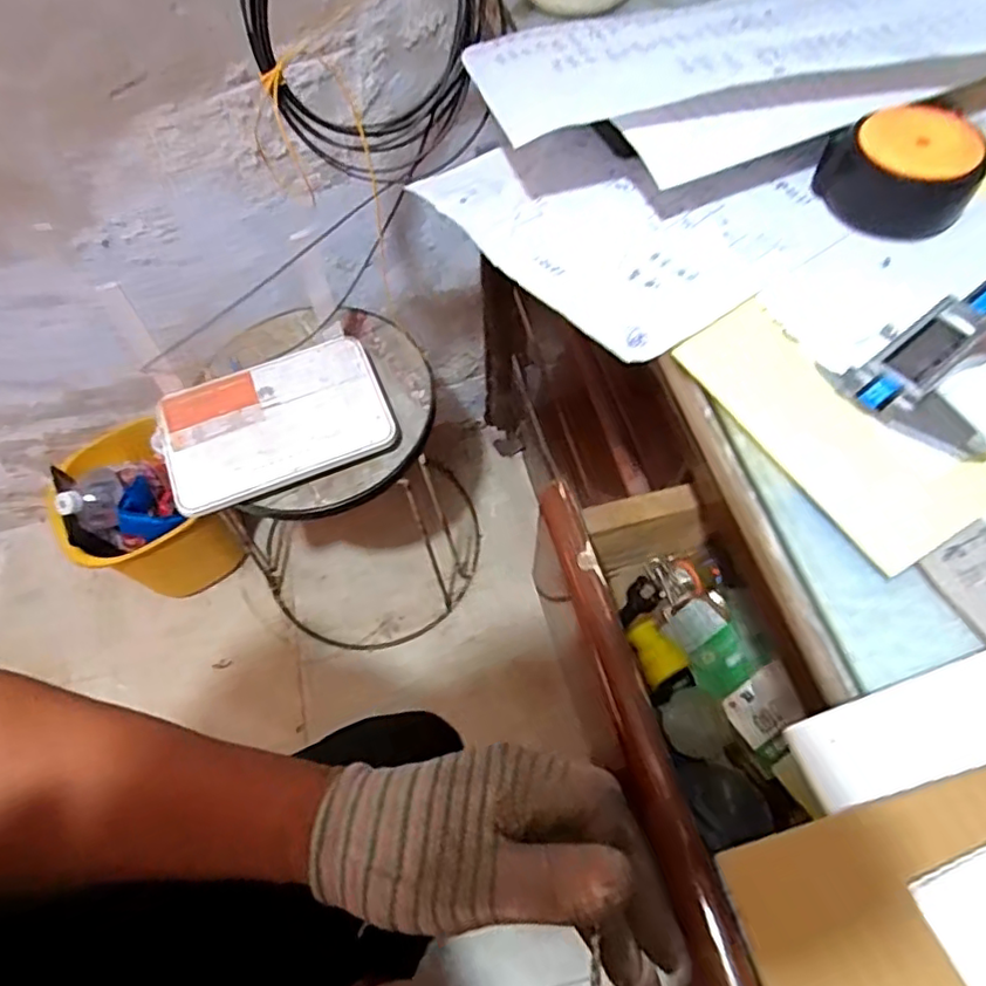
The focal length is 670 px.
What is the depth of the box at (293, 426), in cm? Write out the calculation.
Edges: (164, 466), (384, 390)
Physical span ≈ 25.0 cm
Span in the image = √((384 - 164)² + (466 - 390)²) = 233 px
Distance = focal length · physical span / span in the image = 670 · 25.0 / 233 = 71.9 cm
